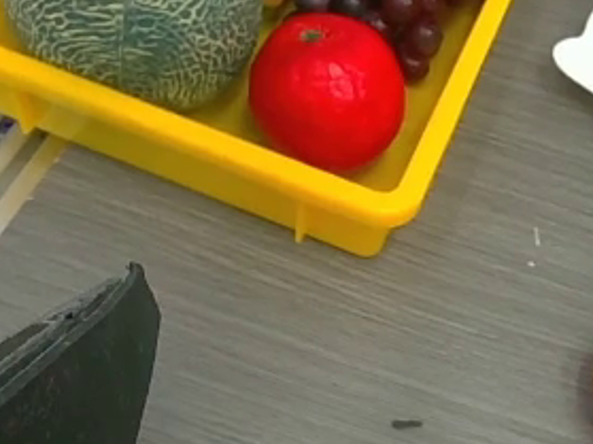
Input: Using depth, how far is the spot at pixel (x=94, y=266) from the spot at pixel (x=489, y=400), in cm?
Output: 19.2 cm
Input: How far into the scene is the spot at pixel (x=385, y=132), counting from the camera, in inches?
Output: 15.8 in
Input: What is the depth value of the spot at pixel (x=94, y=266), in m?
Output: 0.403 m
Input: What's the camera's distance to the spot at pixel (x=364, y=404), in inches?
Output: 14.5 in
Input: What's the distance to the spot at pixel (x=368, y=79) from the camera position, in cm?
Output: 39.0 cm
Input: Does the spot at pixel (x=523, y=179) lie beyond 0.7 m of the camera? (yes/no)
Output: no
